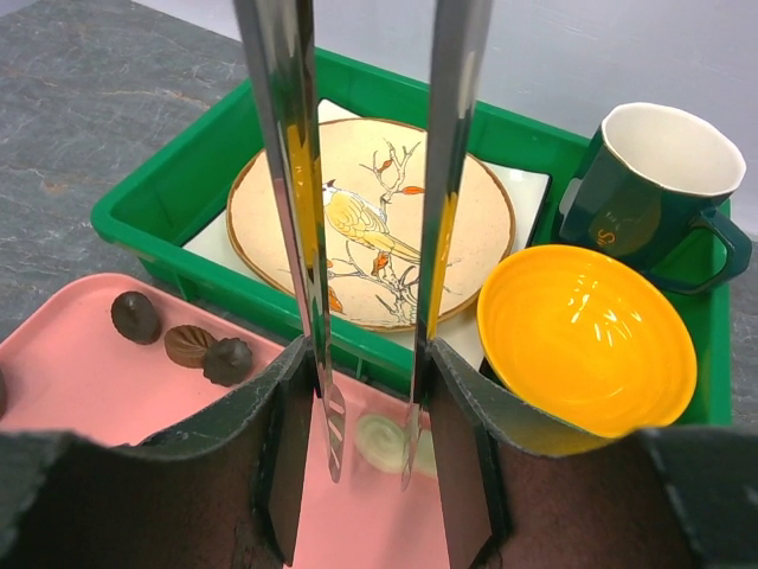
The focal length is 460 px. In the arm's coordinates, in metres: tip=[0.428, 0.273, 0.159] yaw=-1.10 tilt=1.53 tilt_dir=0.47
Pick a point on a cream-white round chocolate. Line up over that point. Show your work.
Cream-white round chocolate: pixel (381, 441)
Spot straight below the gripper: (350, 474)
Error right in the image ≈ 0.016 m
Error up in the image ≈ 0.014 m
Image right, in the arm's axes = (cos(yaw), sin(yaw)) = (cos(-1.10), sin(-1.10)) = (0.454, -0.891)
Image up, in the arm's axes = (-sin(yaw), cos(yaw)) = (0.891, 0.454)
Move = error right · image right + error up · image up = 0.016 · (0.454, -0.891) + 0.014 · (0.891, 0.454) = (0.020, -0.008) m
New position = tip + move = (0.428, 0.273) + (0.020, -0.008) = (0.448, 0.265) m
Distance to move = √(0.020² + (-0.008)²) = 0.022 m
Already lined up (within 0.02 m)? 0.022 ≥ 0.02, so no
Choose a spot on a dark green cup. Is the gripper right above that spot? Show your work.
Dark green cup: pixel (651, 190)
Spot straight below the gripper: (350, 474)
Error right in the image ≈ 0.157 m
Error up in the image ≈ 0.122 m
Image right, in the arm's axes = (cos(yaw), sin(yaw)) = (cos(-1.10), sin(-1.10)) = (0.454, -0.891)
Image up, in the arm's axes = (-sin(yaw), cos(yaw)) = (0.891, 0.454)
Move = error right · image right + error up · image up = 0.157 · (0.454, -0.891) + 0.122 · (0.891, 0.454) = (0.180, -0.084) m
New position = tip + move = (0.428, 0.273) + (0.180, -0.084) = (0.608, 0.189) m
Distance to move = √(0.180² + (-0.084)²) = 0.199 m
Lined up (within 0.02 m)? 0.199 ≥ 0.02, so no
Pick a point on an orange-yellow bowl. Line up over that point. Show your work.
Orange-yellow bowl: pixel (586, 338)
Spot straight below the gripper: (350, 474)
Error right in the image ≈ 0.144 m
Error up in the image ≈ 0.075 m
Image right, in the arm's axes = (cos(yaw), sin(yaw)) = (cos(-1.10), sin(-1.10)) = (0.454, -0.891)
Image up, in the arm's axes = (-sin(yaw), cos(yaw)) = (0.891, 0.454)
Move = error right · image right + error up · image up = 0.144 · (0.454, -0.891) + 0.075 · (0.891, 0.454) = (0.132, -0.094) m
New position = tip + move = (0.428, 0.273) + (0.132, -0.094) = (0.560, 0.179) m
Distance to move = √(0.132² + (-0.094)²) = 0.162 m
Already lined up (within 0.02 m)? 0.162 ≥ 0.02, so no
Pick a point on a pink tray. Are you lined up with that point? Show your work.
Pink tray: pixel (71, 368)
Spot straight below the gripper: (350, 474)
Error right in the image ≈ -0.171 m
Error up in the image ≈ 0.058 m
Image right, in the arm's axes = (cos(yaw), sin(yaw)) = (cos(-1.10), sin(-1.10)) = (0.454, -0.891)
Image up, in the arm's axes = (-sin(yaw), cos(yaw)) = (0.891, 0.454)
Move = error right · image right + error up · image up = -0.171 · (0.454, -0.891) + 0.058 · (0.891, 0.454) = (-0.026, 0.179) m
New position = tip + move = (0.428, 0.273) + (-0.026, 0.179) = (0.402, 0.452) m
Distance to move = √((-0.026)² + 0.179²) = 0.181 m
Lined up (within 0.02 m)? 0.181 ≥ 0.02, so no
